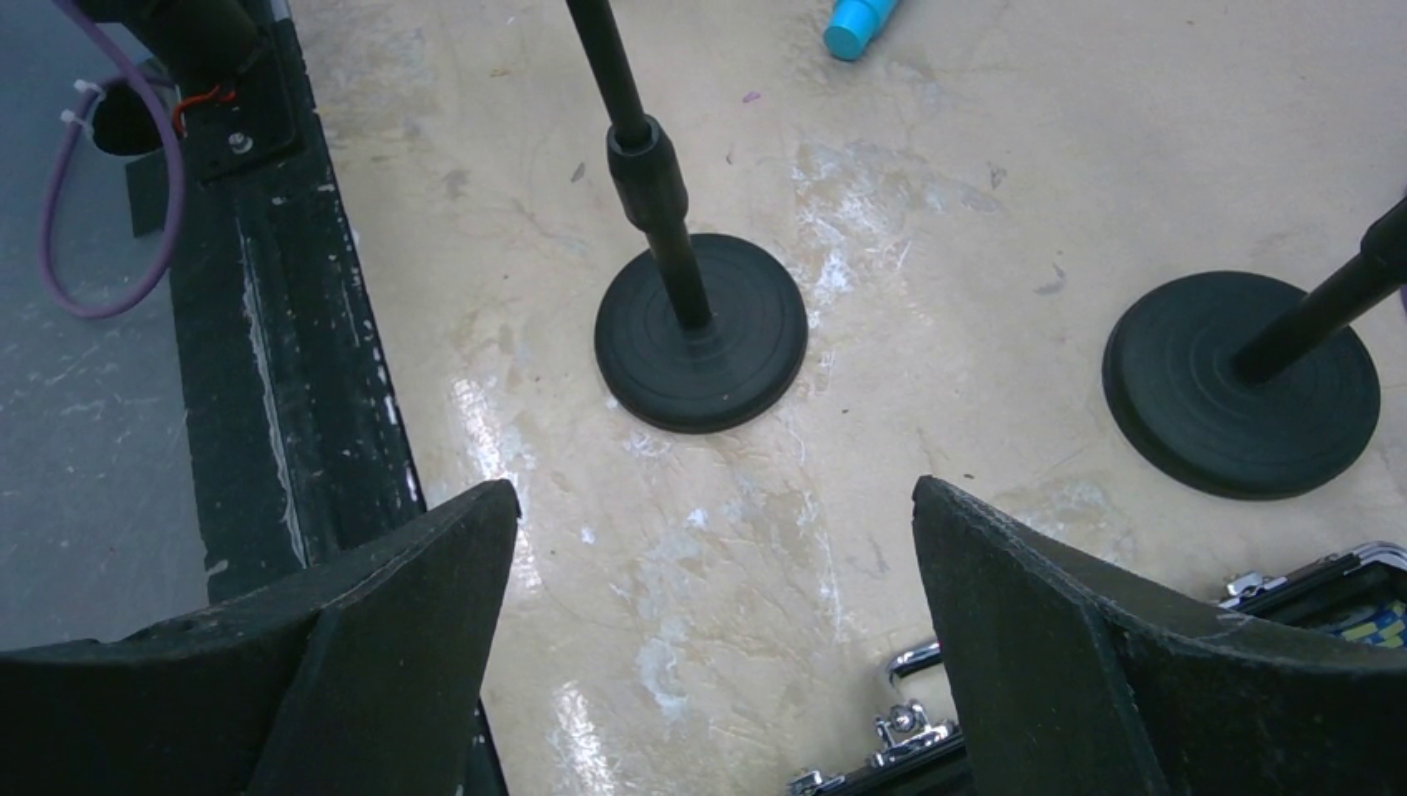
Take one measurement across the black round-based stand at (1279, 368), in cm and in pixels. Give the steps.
True span ~ 10.1 cm
Edge pixels: (1247, 274), (1319, 484)
Apparent span = sqrt((1319 - 1247)**2 + (484 - 274)**2) = 222 px
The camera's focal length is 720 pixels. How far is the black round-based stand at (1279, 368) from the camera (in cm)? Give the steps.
Depth = focal length * true span / apparent span = 720 * 10.1 / 222 = 32.8 cm
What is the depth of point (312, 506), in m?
0.36
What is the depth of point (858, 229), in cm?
38.9
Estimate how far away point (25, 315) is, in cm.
43.5
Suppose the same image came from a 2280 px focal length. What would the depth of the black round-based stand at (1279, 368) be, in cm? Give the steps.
Depth = focal length * true span / apparent span = 2280 * 10.1 / 222 = 103.7 cm
